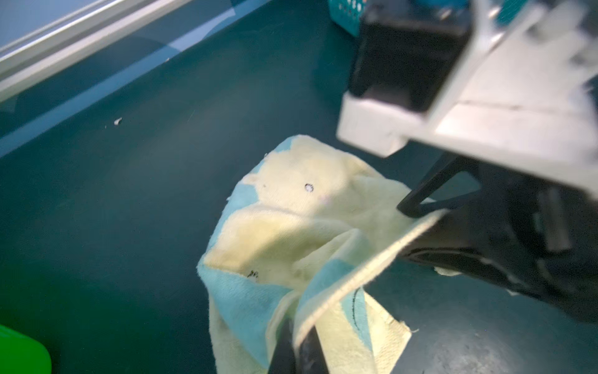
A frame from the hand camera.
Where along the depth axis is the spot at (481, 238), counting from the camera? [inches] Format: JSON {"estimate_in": 3.6}
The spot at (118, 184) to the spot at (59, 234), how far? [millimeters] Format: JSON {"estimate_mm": 75}
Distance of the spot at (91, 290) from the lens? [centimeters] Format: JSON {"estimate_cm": 20.5}
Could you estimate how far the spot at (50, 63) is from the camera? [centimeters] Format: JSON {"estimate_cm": 24.3}
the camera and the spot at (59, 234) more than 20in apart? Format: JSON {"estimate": false}
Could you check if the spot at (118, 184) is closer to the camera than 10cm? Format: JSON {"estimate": false}
